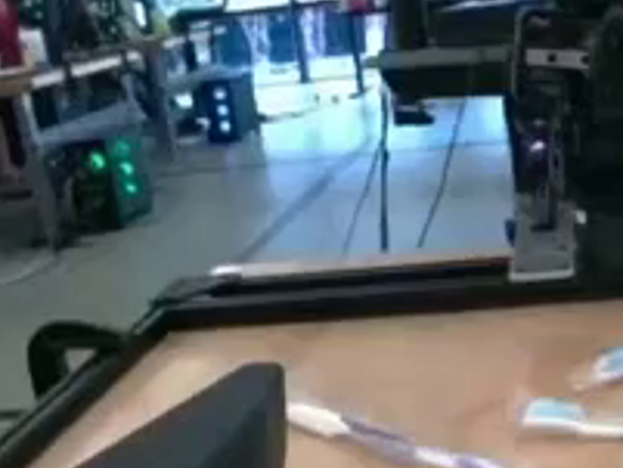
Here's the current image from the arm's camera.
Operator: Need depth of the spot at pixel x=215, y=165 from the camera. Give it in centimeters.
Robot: Its depth is about 581.3 centimeters.
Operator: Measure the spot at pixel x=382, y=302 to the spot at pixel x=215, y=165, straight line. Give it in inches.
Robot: That's roughly 200.1 inches.
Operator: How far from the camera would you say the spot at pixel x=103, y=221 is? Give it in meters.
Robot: The depth is 5.025 meters.
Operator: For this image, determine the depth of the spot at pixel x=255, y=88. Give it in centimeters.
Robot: I'd say 580.4 centimeters.
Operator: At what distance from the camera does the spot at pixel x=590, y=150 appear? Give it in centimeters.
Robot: It's 71.7 centimeters away.
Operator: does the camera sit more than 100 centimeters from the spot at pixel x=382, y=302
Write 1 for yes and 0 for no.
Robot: 0
